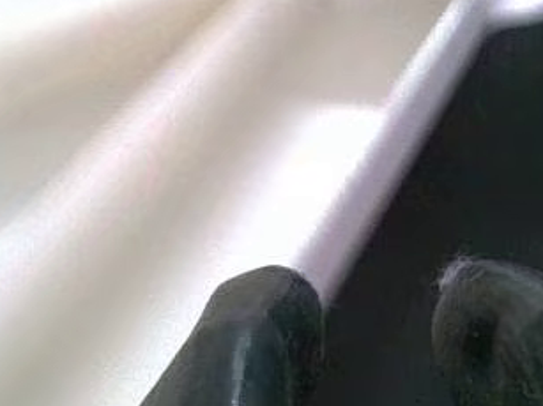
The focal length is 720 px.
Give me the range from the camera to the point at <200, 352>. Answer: roughly 2.8 inches
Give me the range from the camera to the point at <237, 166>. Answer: roughly 7.4 inches
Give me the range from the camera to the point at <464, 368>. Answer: roughly 3.4 inches
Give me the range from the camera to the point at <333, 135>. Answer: roughly 7.6 inches
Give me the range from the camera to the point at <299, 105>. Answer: roughly 7.9 inches
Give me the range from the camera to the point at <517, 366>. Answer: roughly 2.7 inches
